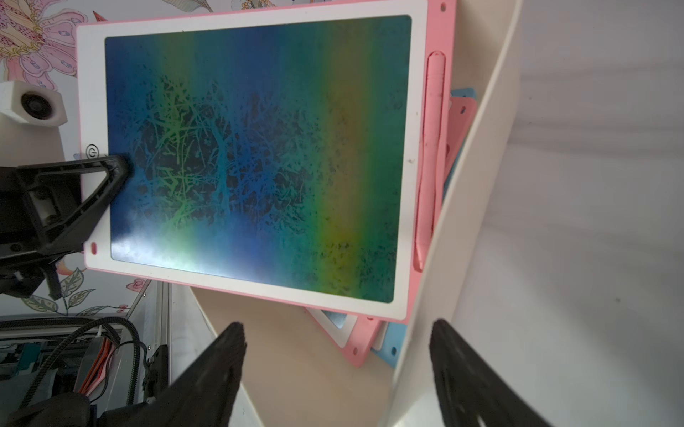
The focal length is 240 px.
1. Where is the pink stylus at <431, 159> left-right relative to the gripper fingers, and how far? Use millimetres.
53 mm to the right
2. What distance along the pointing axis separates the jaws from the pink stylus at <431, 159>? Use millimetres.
66 mm
